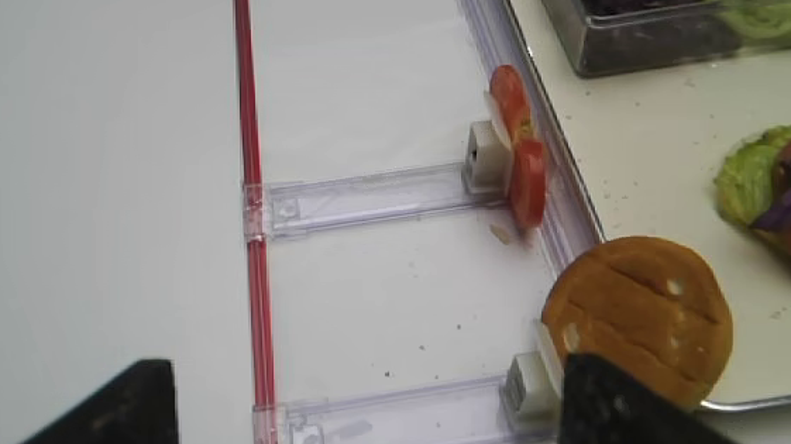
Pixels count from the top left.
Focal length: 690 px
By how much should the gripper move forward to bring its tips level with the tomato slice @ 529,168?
9.2 inches along the approach axis.

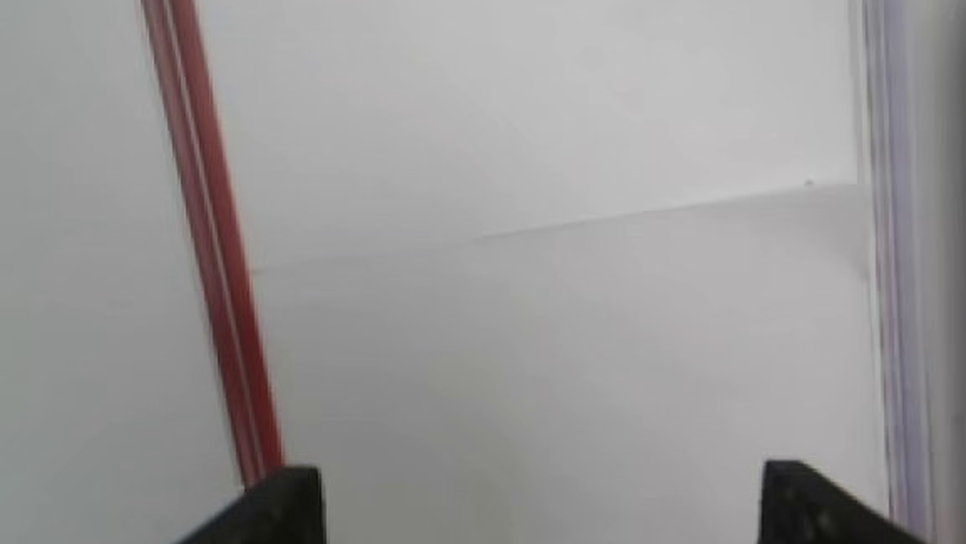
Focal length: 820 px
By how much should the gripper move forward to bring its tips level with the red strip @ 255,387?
3.2 inches along the approach axis.

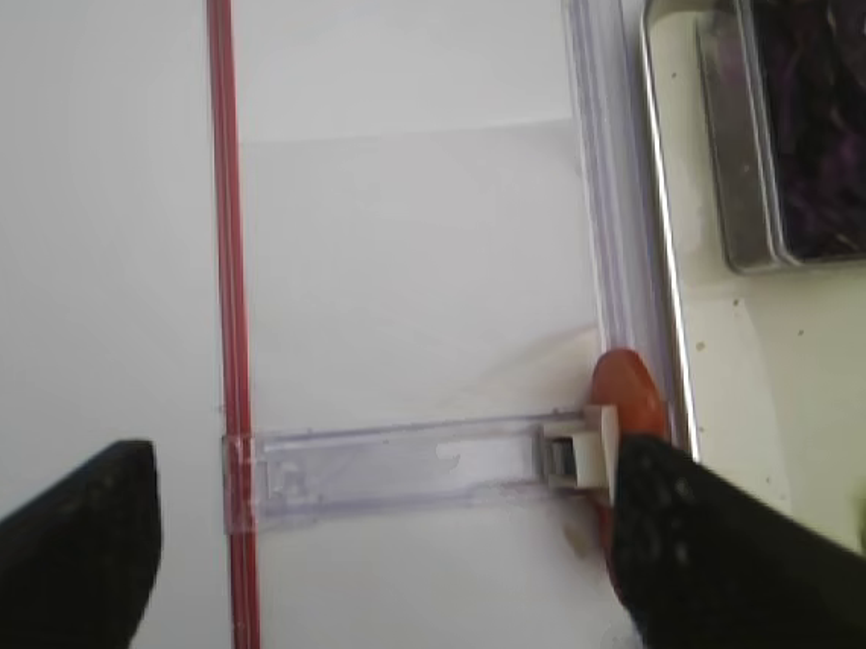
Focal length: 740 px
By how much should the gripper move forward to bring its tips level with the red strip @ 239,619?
5.4 inches along the approach axis.

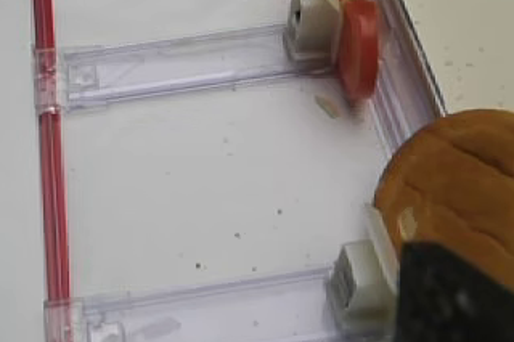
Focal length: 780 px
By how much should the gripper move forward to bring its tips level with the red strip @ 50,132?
10.2 inches along the approach axis.

